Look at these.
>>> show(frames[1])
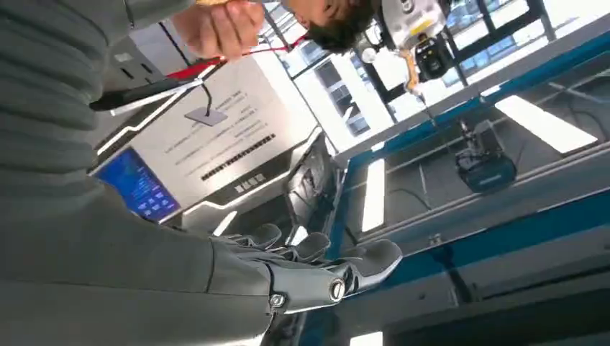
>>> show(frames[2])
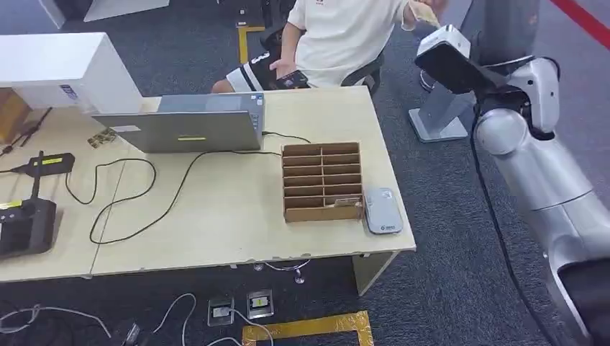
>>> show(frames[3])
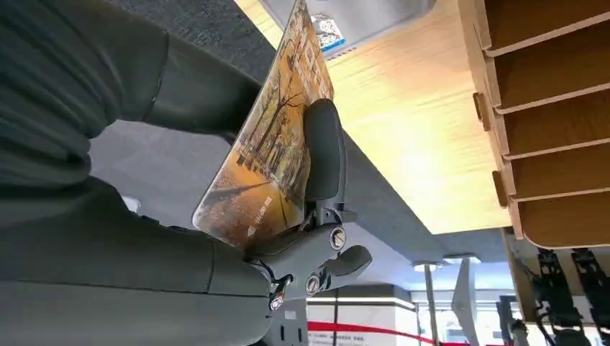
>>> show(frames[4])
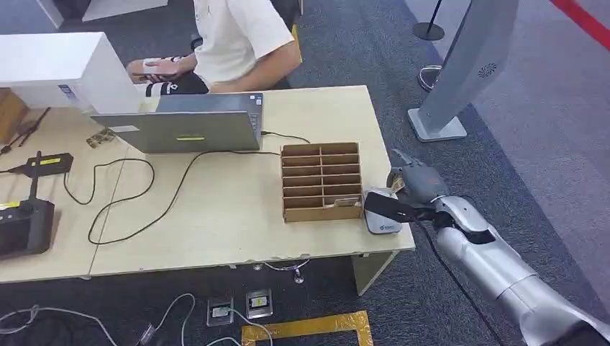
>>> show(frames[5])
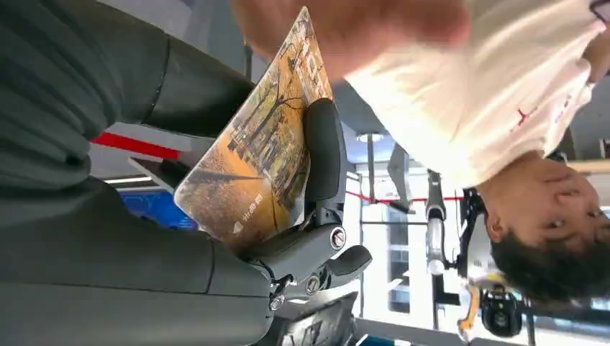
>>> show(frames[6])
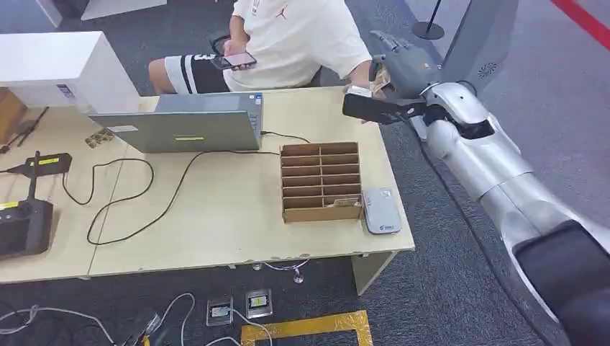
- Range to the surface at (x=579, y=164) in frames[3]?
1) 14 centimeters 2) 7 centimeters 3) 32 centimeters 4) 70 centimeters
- 1
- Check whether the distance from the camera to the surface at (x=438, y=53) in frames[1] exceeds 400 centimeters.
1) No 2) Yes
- 1
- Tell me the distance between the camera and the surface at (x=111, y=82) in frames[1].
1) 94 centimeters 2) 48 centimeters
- 1
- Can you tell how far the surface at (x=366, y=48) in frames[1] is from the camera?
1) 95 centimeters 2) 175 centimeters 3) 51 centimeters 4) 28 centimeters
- 2
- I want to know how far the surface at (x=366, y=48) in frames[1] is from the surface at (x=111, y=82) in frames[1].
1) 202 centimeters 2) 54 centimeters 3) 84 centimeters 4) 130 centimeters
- 4
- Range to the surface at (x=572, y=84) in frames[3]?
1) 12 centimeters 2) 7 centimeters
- 1
